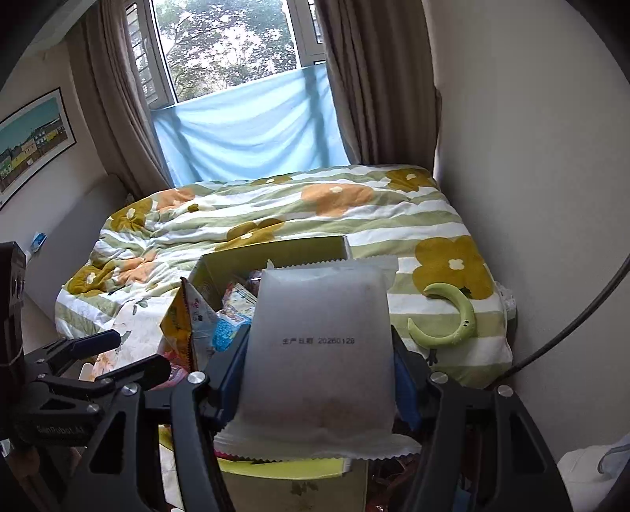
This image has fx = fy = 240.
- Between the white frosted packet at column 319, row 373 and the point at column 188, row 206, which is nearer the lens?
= white frosted packet at column 319, row 373
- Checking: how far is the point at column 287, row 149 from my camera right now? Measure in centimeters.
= 130.2
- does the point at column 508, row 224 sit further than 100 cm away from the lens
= No
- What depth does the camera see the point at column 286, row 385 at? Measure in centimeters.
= 8.4
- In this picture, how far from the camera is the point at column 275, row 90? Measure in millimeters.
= 1056
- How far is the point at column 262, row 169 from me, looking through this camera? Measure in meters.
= 1.382
